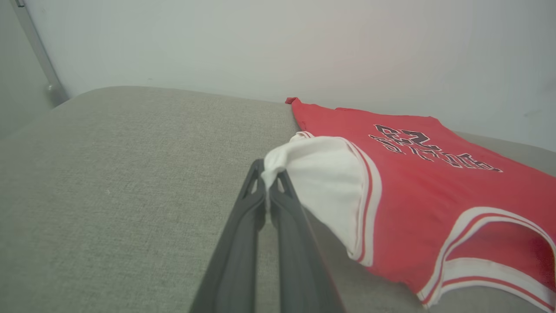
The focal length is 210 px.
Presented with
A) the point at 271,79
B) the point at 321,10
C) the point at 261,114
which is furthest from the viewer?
the point at 271,79

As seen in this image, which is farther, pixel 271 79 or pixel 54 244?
pixel 271 79

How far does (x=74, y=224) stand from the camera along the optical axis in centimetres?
17.4

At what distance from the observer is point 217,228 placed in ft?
0.615

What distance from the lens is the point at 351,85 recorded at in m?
0.566

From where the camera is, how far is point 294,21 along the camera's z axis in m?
0.478

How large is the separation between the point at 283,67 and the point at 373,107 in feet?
0.920

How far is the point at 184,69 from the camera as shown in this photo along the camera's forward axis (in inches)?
21.73

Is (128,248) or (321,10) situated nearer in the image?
(128,248)

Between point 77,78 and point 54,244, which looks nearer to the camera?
point 54,244

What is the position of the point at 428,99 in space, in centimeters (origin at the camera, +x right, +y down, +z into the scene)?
(42.7, -14.4, 58.5)

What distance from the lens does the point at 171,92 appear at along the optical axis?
40.3 cm

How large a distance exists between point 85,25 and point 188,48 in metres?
0.254

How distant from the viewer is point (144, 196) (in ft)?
0.665

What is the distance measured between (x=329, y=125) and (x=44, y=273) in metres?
0.347

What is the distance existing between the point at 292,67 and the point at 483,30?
1.521 ft

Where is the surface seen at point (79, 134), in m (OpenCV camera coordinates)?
(-0.252, -0.020, 0.264)

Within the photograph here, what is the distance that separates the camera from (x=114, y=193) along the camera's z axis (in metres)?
0.201

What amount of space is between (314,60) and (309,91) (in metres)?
0.081

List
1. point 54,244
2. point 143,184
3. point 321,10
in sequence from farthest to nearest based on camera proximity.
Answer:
point 321,10 → point 143,184 → point 54,244

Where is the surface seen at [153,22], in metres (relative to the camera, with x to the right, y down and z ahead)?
(-0.287, -0.299, 0.486)

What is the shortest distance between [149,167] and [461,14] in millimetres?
688

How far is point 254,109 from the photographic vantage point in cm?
37.3
